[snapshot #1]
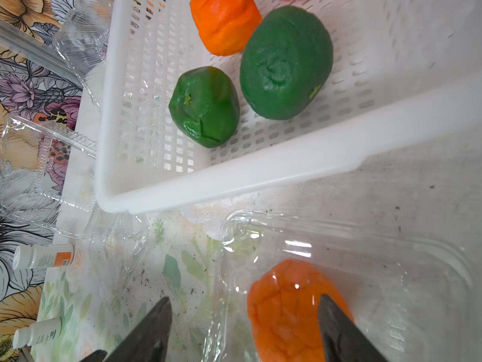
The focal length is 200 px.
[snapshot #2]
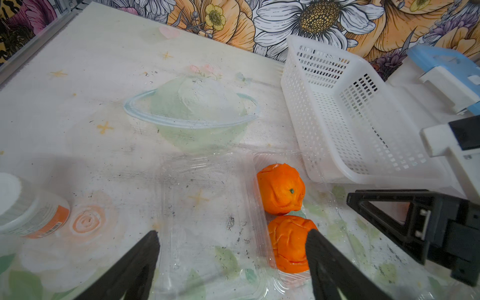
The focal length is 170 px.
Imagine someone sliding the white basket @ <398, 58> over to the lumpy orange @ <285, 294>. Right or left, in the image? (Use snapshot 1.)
left
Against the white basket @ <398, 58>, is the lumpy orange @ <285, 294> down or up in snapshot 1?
down
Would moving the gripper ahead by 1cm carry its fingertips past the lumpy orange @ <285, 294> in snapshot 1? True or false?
False.
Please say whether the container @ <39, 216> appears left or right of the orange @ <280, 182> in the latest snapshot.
left
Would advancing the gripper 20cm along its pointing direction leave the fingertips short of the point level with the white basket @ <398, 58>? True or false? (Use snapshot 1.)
False.
